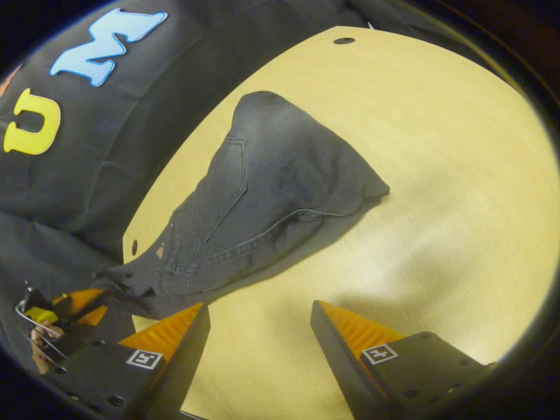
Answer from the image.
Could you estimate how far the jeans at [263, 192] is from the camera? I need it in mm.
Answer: About 162 millimetres.
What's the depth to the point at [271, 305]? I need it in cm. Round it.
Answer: About 19 centimetres.
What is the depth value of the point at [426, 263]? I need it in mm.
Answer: About 126 millimetres.
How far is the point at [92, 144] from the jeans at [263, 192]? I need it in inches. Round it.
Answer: About 24 inches.
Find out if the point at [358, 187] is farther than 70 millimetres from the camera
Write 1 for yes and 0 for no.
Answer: 1
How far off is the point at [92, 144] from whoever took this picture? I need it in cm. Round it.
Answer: About 39 centimetres.
